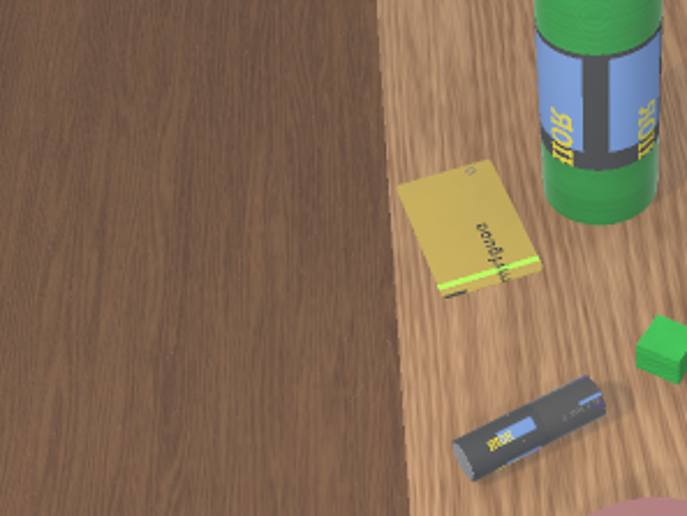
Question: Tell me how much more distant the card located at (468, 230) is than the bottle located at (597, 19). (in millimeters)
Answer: 109 millimeters

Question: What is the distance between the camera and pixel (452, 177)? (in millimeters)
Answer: 819 millimeters

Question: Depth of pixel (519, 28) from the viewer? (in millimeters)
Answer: 894 millimeters

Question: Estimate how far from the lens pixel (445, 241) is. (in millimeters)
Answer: 789 millimeters

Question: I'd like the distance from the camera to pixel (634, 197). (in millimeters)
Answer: 773 millimeters

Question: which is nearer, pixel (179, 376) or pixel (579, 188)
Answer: Pixel (579, 188)

